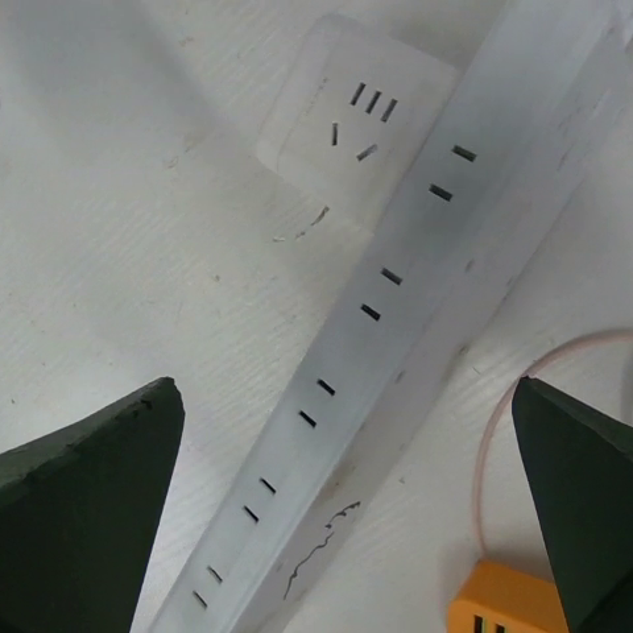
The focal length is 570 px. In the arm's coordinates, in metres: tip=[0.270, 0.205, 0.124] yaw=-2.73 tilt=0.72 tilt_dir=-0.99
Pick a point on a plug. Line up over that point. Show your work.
Plug: at (507, 603)
Spot straight below the gripper: (362, 365)
Offset right in the image ~ 0.054 m
Offset up in the image ~ -0.118 m
Image right, in the arm's axes = (cos(yaw), sin(yaw)) = (cos(-2.73), sin(-2.73)) = (-0.916, -0.400)
Image up, in the arm's axes = (-sin(yaw), cos(yaw)) = (0.400, -0.916)
Move = offset right * image right + offset up * image up = 0.054 * (-0.916, -0.400) + (-0.118) * (0.400, -0.916) = (-0.097, 0.086) m
Goal = tip + move = (0.270, 0.205) + (-0.097, 0.086) = (0.173, 0.291) m
Distance to move = sqrt((-0.097)**2 + 0.086**2) = 0.130 m
Already lined up (within 0.02 m)? 0.130 >= 0.02, so no
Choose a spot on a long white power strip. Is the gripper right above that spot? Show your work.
Long white power strip: at (495, 174)
Spot straight below the gripper: (362, 365)
Offset right in the image ~ 0.037 m
Offset up in the image ~ 0.056 m
Image right, in the arm's axes = (cos(yaw), sin(yaw)) = (cos(-2.73), sin(-2.73)) = (-0.916, -0.400)
Image up, in the arm's axes = (-sin(yaw), cos(yaw)) = (0.400, -0.916)
Move = offset right * image right + offset up * image up = 0.037 * (-0.916, -0.400) + 0.056 * (0.400, -0.916) = (-0.011, -0.066) m
Goal = tip + move = (0.270, 0.205) + (-0.011, -0.066) = (0.259, 0.139) m
Distance to move = sqrt((-0.011)**2 + (-0.066)**2) = 0.067 m
Lined up (within 0.02 m)? 0.067 >= 0.02, so no
